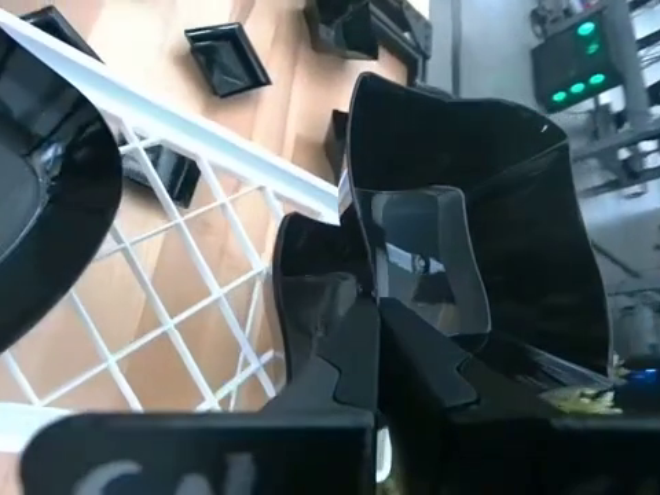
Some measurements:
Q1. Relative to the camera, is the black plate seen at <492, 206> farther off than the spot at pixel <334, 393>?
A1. yes

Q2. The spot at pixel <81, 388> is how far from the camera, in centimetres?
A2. 26.2

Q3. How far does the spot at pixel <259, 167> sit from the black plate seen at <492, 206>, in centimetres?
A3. 10.7

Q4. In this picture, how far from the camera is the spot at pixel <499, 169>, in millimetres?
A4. 153

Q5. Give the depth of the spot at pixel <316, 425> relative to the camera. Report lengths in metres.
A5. 0.034

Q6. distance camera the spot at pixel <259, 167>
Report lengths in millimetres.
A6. 207

